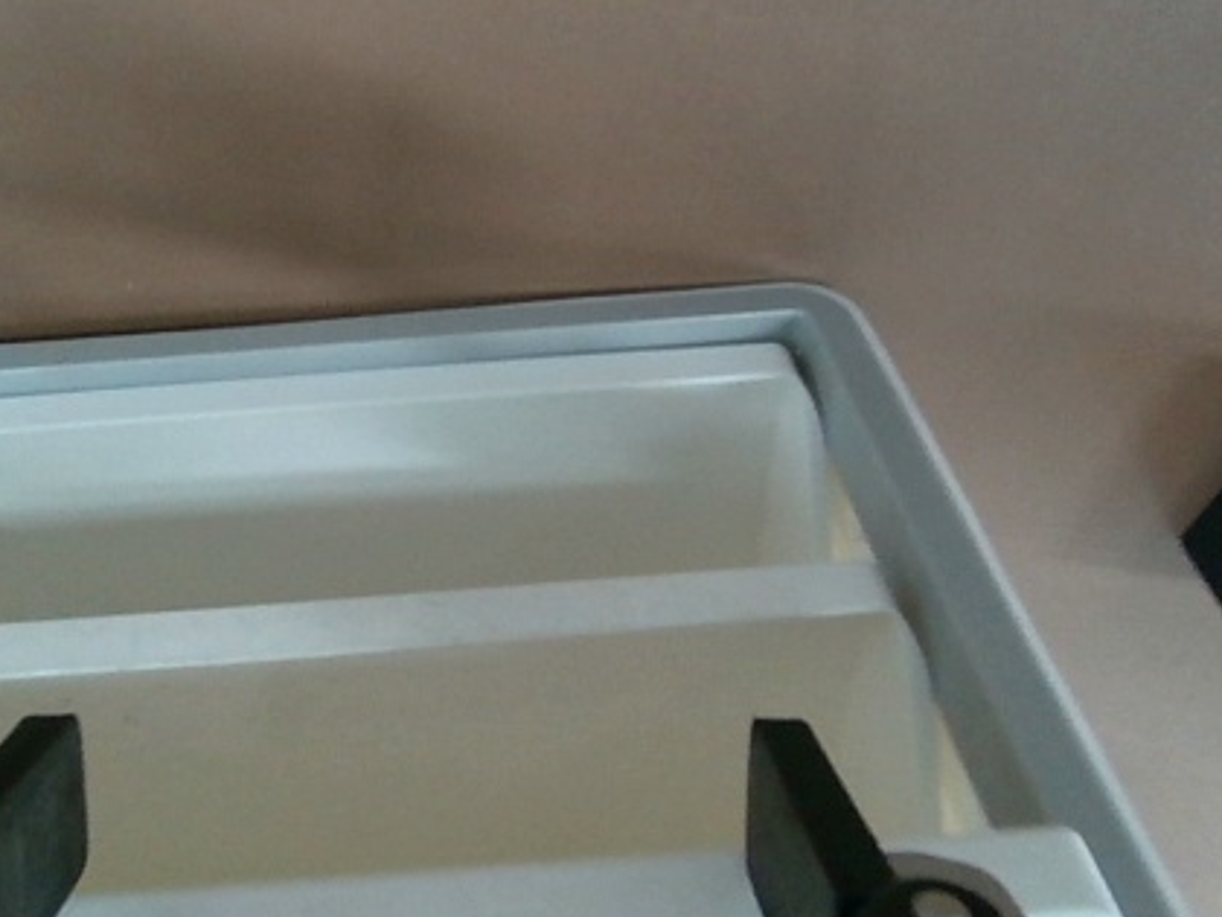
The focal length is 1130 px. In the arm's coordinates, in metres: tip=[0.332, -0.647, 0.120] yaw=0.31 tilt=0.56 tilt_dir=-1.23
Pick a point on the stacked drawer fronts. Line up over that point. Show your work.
Stacked drawer fronts: at (274, 519)
Where the gripper would land: (415, 782)
Gap right in the picture ≈ -0.042 m
Gap up in the picture ≈ -0.058 m (measured in the arm's xy plane; from this camera angle, the point appears above the landing spot)
Picture right, in the arm's axes = (cos(yaw), sin(yaw)) = (cos(0.31), sin(0.31)) = (0.952, 0.305)
Picture up, in the arm's axes = (-sin(yaw), cos(yaw)) = (-0.305, 0.952)
Move = gap right × picture right + gap up × picture up = -0.042 × (0.952, 0.305) + (-0.058) × (-0.305, 0.952) = (-0.022, -0.068) m
Goal = tip + move = (0.332, -0.647) + (-0.022, -0.068) = (0.310, -0.715) m
Length of the move = √((-0.022)² + (-0.068)²) = 0.071 m
Lined up to begin with (within 0.02 m)? 0.071 ≥ 0.02, so no
